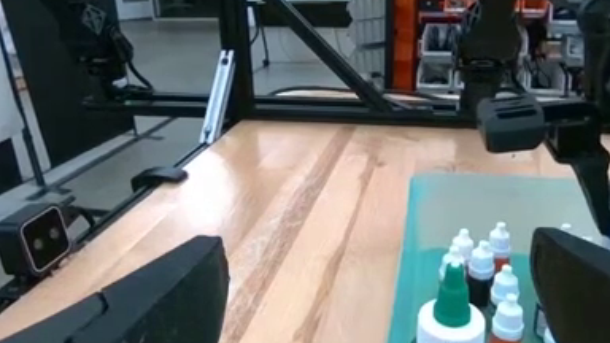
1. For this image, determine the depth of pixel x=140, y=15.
From where the picture was taken, pixel x=140, y=15 is about 448.6 centimetres away.
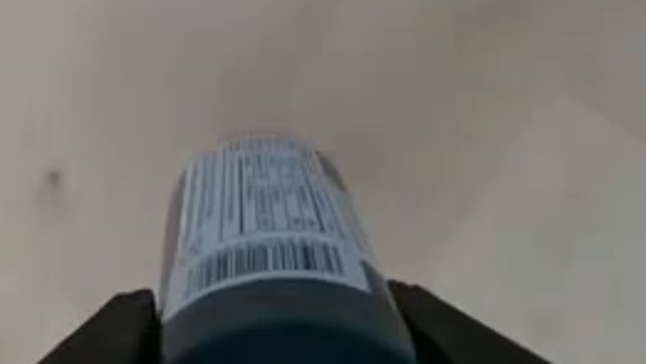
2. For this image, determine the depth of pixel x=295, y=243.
From where the picture was taken, pixel x=295, y=243 is about 9.6 centimetres away.
